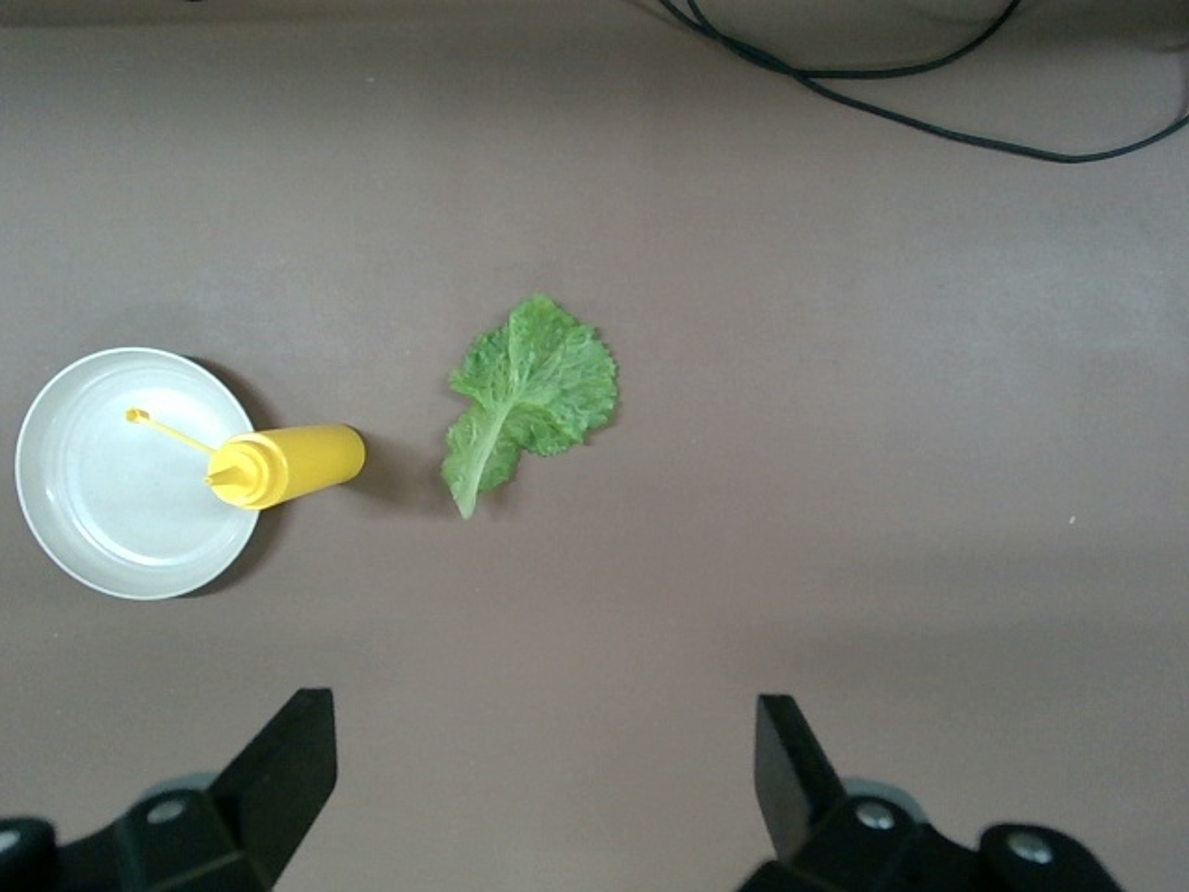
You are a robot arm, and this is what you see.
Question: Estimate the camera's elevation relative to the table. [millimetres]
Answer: About 565 millimetres

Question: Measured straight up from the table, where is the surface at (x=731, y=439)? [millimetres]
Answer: About 0 millimetres

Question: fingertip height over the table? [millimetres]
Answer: About 406 millimetres

